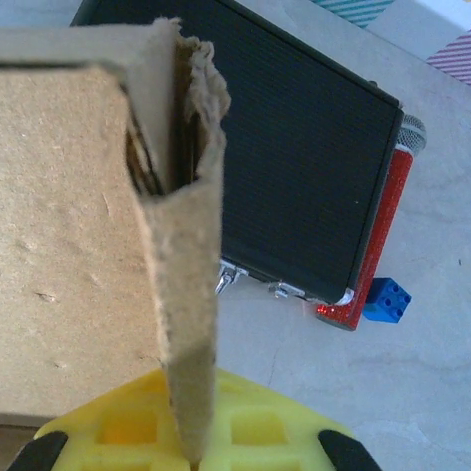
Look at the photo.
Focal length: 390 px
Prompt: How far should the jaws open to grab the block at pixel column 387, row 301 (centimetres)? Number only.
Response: 3.8

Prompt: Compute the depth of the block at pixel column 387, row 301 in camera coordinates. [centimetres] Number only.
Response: 37.0

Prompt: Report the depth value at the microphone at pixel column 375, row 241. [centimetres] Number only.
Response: 36.7

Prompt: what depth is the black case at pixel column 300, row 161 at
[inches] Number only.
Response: 12.9

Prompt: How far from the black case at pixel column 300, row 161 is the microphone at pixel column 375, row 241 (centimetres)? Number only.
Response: 11.3

